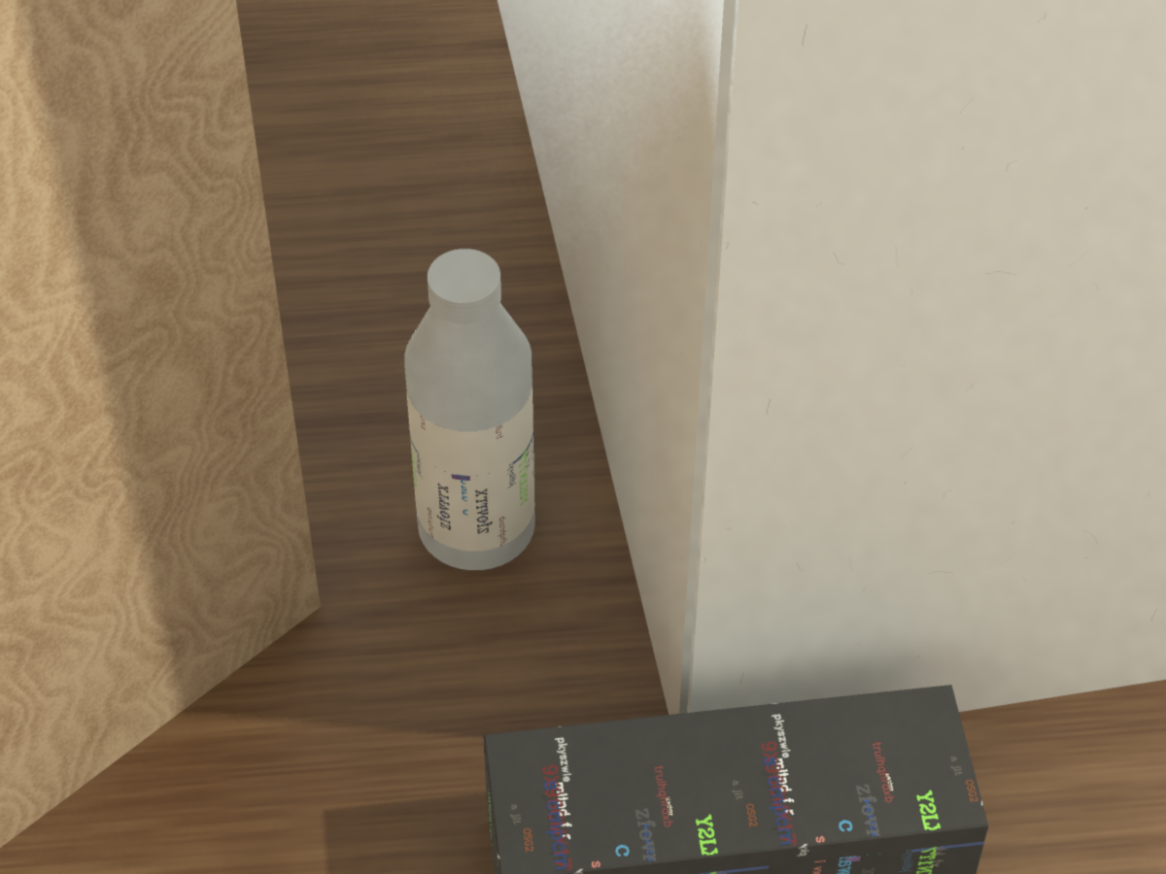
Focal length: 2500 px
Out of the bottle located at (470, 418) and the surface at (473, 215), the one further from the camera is the surface at (473, 215).
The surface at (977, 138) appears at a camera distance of 810 mm.
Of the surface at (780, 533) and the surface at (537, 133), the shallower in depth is the surface at (780, 533).
